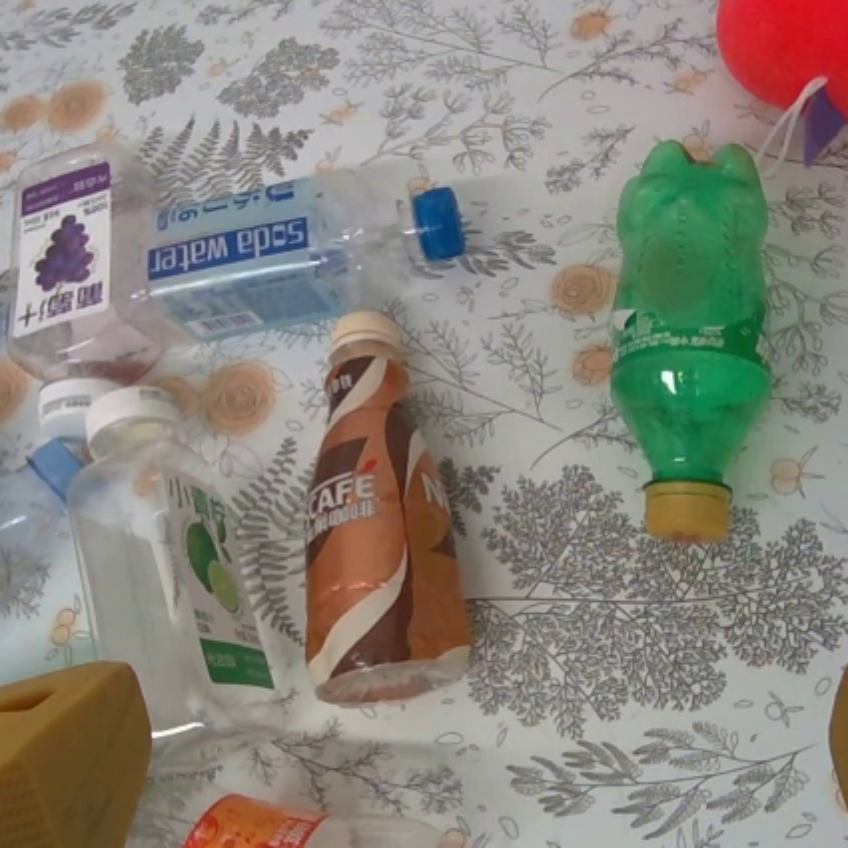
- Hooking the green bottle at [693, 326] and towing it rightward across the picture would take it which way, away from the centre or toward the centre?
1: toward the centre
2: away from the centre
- 2
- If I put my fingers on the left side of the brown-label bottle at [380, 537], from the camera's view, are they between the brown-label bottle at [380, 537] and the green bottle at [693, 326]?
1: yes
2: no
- 2
